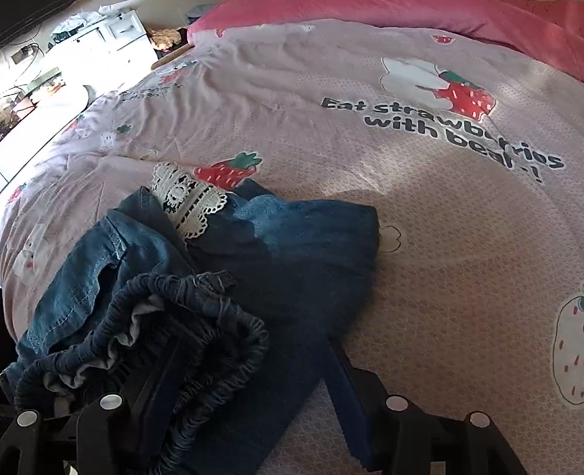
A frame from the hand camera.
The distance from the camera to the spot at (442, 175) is 202 mm.
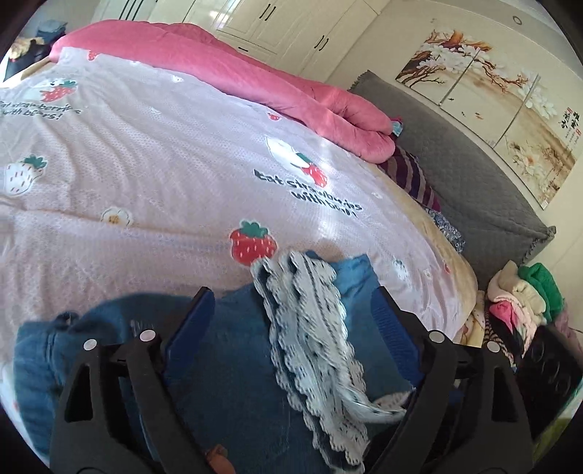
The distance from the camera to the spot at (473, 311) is 668 mm.
